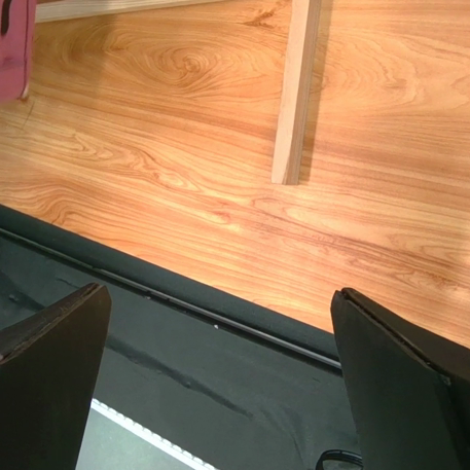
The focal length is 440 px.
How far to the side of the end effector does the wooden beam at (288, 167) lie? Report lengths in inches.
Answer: Right 1.8 inches.
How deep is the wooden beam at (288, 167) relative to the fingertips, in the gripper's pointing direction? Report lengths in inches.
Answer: 5.8 inches.
